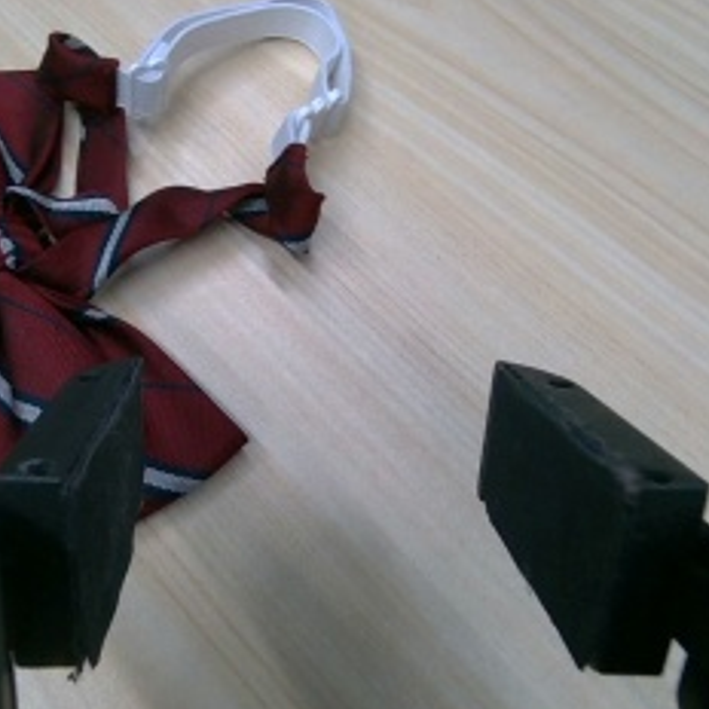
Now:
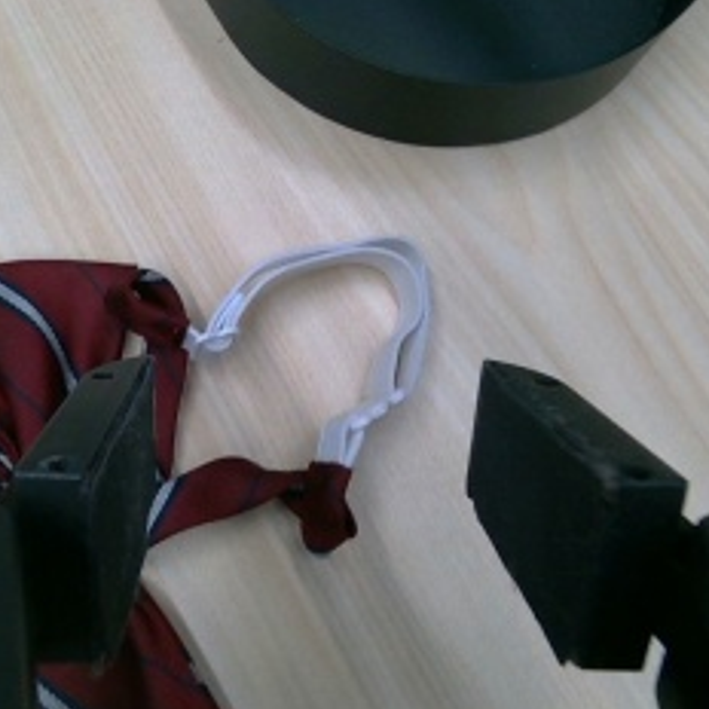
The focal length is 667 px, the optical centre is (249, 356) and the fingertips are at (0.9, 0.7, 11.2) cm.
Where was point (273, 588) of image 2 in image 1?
[260, 308]
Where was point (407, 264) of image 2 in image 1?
[317, 13]
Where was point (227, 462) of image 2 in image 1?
[180, 187]
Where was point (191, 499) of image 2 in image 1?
[149, 218]
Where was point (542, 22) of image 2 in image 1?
out of view
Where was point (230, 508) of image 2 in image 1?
[191, 226]
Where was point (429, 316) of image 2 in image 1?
[349, 48]
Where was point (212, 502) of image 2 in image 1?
[171, 219]
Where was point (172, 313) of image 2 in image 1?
[101, 59]
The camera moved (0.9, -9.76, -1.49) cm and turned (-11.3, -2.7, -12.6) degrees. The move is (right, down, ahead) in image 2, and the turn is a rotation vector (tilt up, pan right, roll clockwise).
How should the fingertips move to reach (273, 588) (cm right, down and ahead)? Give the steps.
Match in image 1: (260, 308)
Lens distortion: small
Without the rotation = (260, 308) rotated by (11.3, 2.7, 12.6) degrees = (318, 180)
Shift in y = 180 - 588 = -408 px
Pixels from centre = 180 - 356 = -176 px
Depth = (focal length × move down - pixels from centre × move ahead) / shift = (667 × (-9.76) - (-176) × (-1.49)) / (-408) = (-6509.92 - 262.24) / (-408) = -6772.16 / (-408) = 16.6 cm
Right of the camera = (x - centre x) × depth / focal length = (273 - 249) × 16.6 / 667 = 0.6 cm
Down from the camera = (y - centre y) × depth / focal length = (588 - 356) × 16.6 / 667 = 5.8 cm
Offset = (right, down, depth) - fingertips = (0.6, 5.8, 16.6) - (0.9, 0.7, 11.2) = (-0.3, 5.1, 5.4) cm
Is that point where the fingertips would close? no
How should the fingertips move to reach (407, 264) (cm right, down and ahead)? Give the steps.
Match in image 1: (317, 13)
Lens distortion: small
Without the rotation = (317, 13) rotated by (11.3, 2.7, 12.6) degrees = (460, -146)
Shift in y = -146 - 264 = -410 px
Pixels from centre = -146 - 356 = -502 px
Depth = (focal length × move down - pixels from centre × move ahead) / shift = (667 × (-9.76) - (-502) × (-1.49)) / (-410) = (-6509.92 - 747.98) / (-410) = -7257.9 / (-410) = 17.7 cm
Right of the camera = (x - centre x) × depth / focal length = (407 - 249) × 17.7 / 667 = 4.2 cm
Down from the camera = (y - centre y) × depth / focal length = (264 - 356) × 17.7 / 667 = -2.4 cm
Offset = (right, down, depth) - fingertips = (4.2, -2.4, 17.7) - (0.9, 0.7, 11.2) = (3.3, -3.1, 6.5) cm
Is that point where the fingertips would close? no
